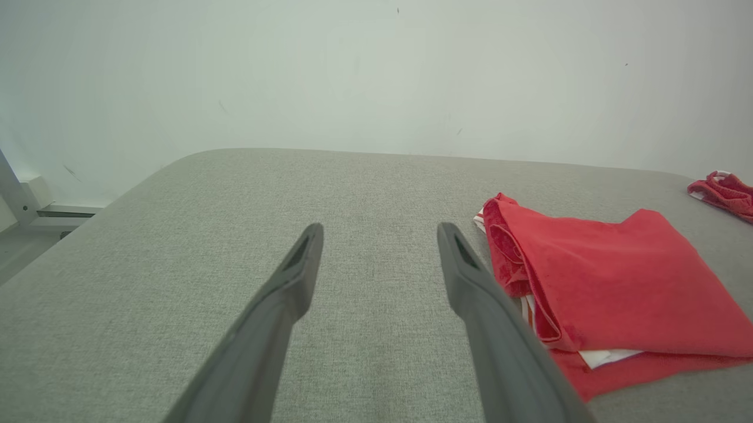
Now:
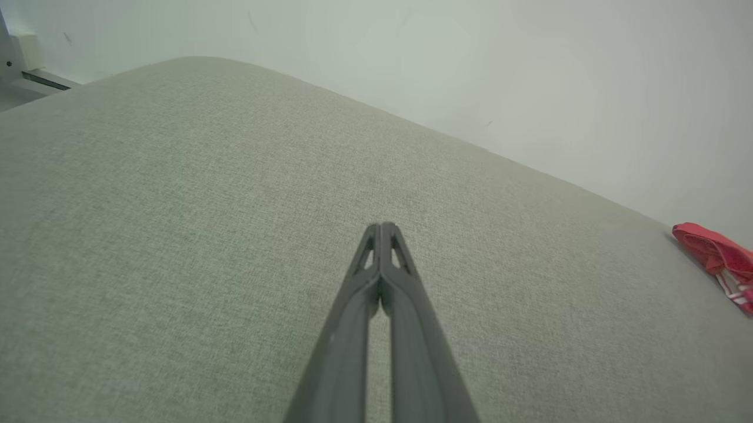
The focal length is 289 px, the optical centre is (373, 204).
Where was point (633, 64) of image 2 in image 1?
[568, 40]
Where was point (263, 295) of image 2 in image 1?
[292, 341]
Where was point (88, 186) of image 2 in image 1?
[132, 294]
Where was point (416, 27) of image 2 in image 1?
[367, 72]
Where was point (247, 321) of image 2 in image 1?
[284, 364]
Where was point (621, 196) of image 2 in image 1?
[606, 156]
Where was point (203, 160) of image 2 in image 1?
[217, 245]
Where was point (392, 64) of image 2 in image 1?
[356, 108]
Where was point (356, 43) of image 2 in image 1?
[320, 101]
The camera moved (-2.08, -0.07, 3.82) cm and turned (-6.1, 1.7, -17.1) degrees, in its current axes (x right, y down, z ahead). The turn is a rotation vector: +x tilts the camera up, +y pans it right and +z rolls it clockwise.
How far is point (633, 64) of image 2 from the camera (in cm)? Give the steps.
In image 1: (568, 40)
Lens distortion: too large to triangulate
Estimated depth ~ 55.8 cm
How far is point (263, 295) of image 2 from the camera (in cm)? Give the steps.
In image 1: (292, 341)
Lens distortion: small
With the camera's turn undone = (292, 341) rotated by (6.1, -1.7, 17.1) degrees = (255, 277)
Parallax in y = 277 - 295 = -18 px
Pixels from centre = 277 - 204 = 73 px
Depth = (focal length * move down - pixels from centre * move ahead) / parallax = (289 * (-0.07) - 73 * 3.82) / (-18) = (-20.23 - 278.86) / (-18) = -299.09 / (-18) = 16.6 cm
